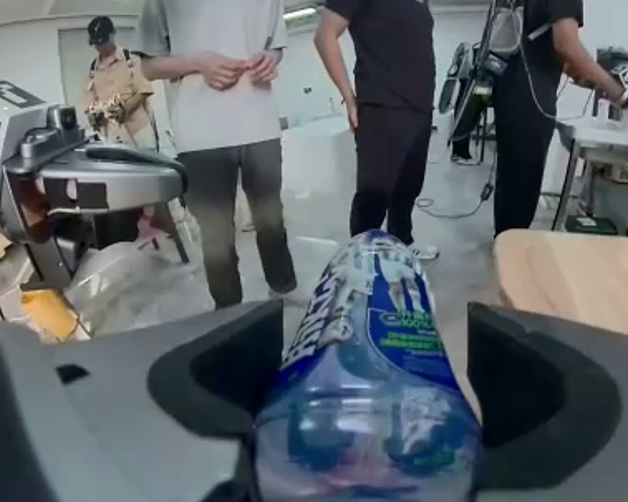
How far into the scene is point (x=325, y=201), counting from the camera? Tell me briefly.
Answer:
In this image, the depth of point (x=325, y=201) is roughly 7.1 feet.
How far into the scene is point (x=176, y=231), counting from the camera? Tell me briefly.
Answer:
In this image, the depth of point (x=176, y=231) is roughly 5.3 feet.
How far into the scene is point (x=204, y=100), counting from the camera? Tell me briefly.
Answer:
In this image, the depth of point (x=204, y=100) is roughly 2.1 feet.
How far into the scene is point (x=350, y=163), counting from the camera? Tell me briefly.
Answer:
In this image, the depth of point (x=350, y=163) is roughly 7.7 feet.
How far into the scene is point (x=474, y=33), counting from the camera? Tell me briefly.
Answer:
In this image, the depth of point (x=474, y=33) is roughly 8.8 feet.
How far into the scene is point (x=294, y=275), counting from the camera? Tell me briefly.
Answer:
In this image, the depth of point (x=294, y=275) is roughly 4.1 feet.
